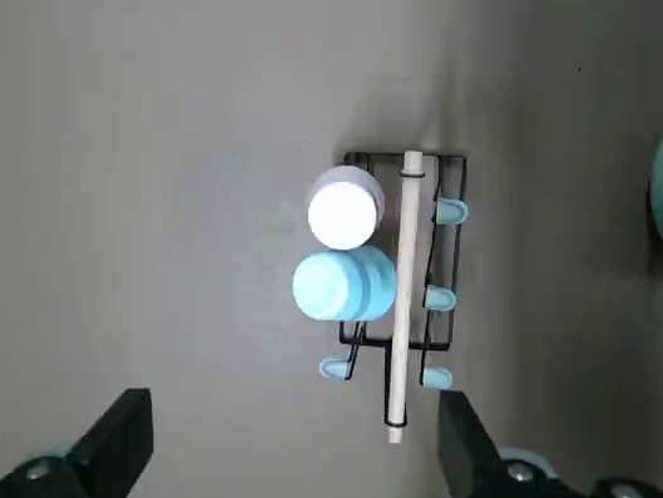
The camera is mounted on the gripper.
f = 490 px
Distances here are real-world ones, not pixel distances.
Straight-line distance, the spot at <117, 9> to the spot at <174, 131>: 147mm.
Looking through the camera, the spot at <449, 152> is about 535mm away.
In this photo, of the spot at <36, 381> and the spot at <516, 153>, the more distant one is the spot at <36, 381>.
The spot at <23, 447> appears at a camera distance of 683mm.
Straight-line distance, the spot at <662, 360> to the spot at <516, 153>: 292mm.
Relative to the camera, the spot at <174, 131> sits at a depth of 561mm.
The camera depth at the spot at <117, 9> is 534mm.
In camera coordinates, the spot at <662, 360> has a depth of 557mm.
